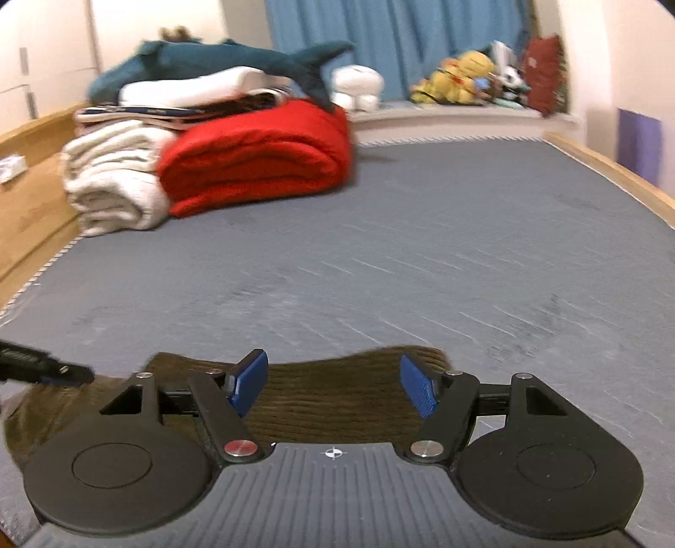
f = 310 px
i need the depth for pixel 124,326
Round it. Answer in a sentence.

Seen from the camera, pixel 124,326 lies at a depth of 50 cm.

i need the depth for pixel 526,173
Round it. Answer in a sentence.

Seen from the camera, pixel 526,173 lies at a depth of 76 cm.

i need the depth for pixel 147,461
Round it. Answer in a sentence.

Seen from the camera, pixel 147,461 lies at a depth of 5 cm.

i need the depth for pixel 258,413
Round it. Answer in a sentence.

Seen from the camera, pixel 258,413 lies at a depth of 25 cm.

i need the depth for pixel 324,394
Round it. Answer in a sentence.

Seen from the camera, pixel 324,394 lies at a depth of 26 cm.

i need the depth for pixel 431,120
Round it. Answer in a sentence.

Seen from the camera, pixel 431,120 lies at a depth of 114 cm.

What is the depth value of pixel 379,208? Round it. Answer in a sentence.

The scene depth at pixel 379,208 is 70 cm.

